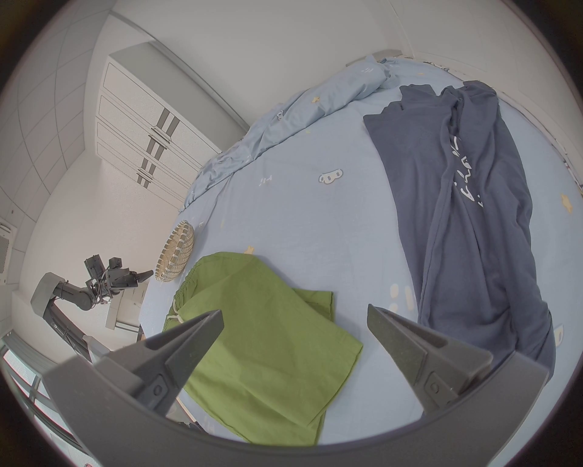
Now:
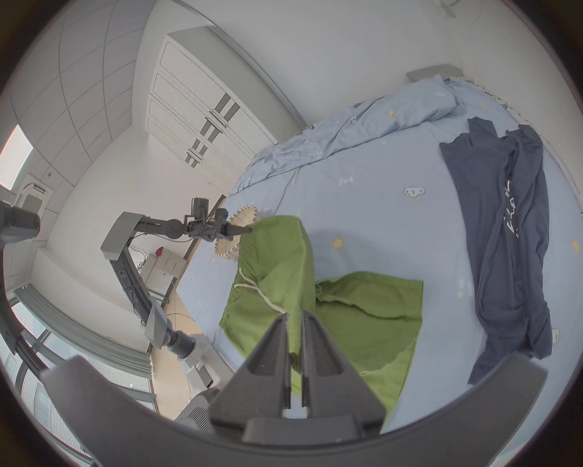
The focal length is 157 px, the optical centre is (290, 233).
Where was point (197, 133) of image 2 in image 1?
[143, 151]
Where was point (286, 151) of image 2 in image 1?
[221, 159]
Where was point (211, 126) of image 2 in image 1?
[156, 143]
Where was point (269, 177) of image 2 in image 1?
[209, 189]
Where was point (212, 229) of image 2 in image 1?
moved
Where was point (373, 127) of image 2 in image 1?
[298, 118]
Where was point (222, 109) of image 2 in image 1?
[163, 125]
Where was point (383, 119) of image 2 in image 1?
[307, 108]
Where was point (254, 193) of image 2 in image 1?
[196, 207]
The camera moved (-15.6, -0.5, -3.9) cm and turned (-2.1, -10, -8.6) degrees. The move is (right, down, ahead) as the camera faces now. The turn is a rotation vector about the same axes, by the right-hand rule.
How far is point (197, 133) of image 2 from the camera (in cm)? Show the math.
In image 1: (143, 151)
Lens distortion: too large to triangulate
Depth by eye ≈ 144.5 cm
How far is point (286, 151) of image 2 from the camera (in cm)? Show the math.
In image 1: (221, 159)
Lens distortion: too large to triangulate
Depth by eye ≈ 86.2 cm
